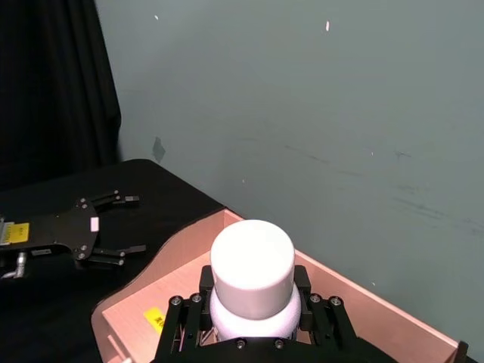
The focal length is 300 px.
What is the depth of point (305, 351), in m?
0.099
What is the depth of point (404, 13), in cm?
32.3
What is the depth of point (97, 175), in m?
0.780
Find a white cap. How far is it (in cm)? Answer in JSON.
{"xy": [252, 251], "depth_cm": 12.4}
